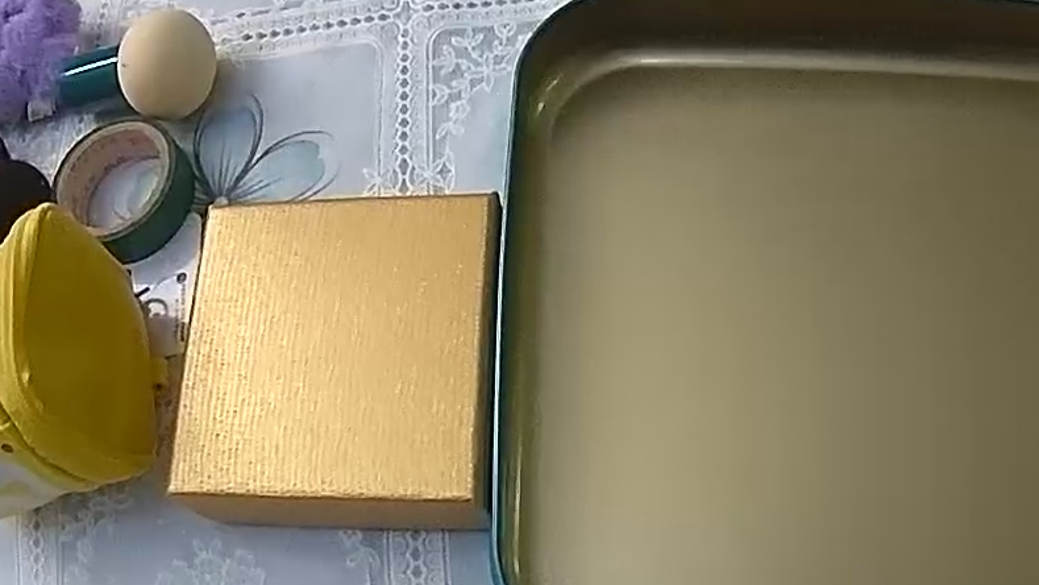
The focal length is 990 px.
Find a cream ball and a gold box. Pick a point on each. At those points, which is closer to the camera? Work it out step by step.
Cream ball: at (171, 54), depth ≈ 28.7 cm
Gold box: at (340, 360), depth ≈ 24.5 cm
Compare the depths: 24.5 < 28.7
Answer: gold box
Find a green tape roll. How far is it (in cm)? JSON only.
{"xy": [129, 186], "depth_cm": 30.3}
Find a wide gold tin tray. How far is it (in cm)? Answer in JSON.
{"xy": [965, 54], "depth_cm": 30.1}
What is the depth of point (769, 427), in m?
0.272
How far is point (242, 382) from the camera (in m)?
0.244
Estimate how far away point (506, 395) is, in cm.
26.6
